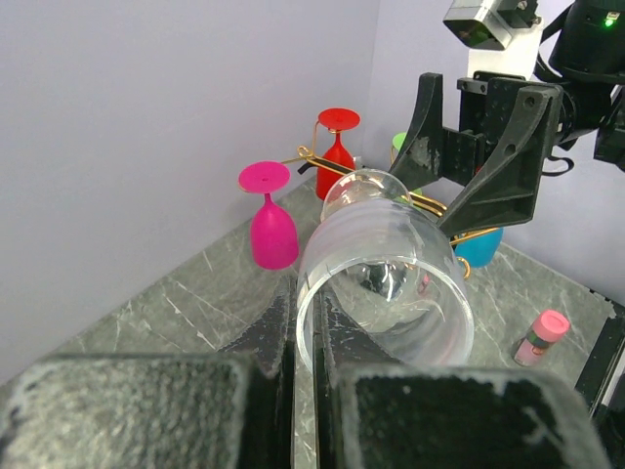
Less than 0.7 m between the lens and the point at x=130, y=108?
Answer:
yes
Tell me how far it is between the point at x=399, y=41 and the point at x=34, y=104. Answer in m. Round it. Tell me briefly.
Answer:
roughly 0.69 m
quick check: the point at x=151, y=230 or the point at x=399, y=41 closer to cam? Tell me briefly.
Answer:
The point at x=151, y=230 is nearer the lens.
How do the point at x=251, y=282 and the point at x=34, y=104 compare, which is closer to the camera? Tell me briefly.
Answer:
The point at x=34, y=104 is nearer.
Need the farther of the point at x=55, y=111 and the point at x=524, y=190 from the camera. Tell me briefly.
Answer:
The point at x=55, y=111 sits farther back.
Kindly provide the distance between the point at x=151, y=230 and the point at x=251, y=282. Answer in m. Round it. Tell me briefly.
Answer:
0.22 m
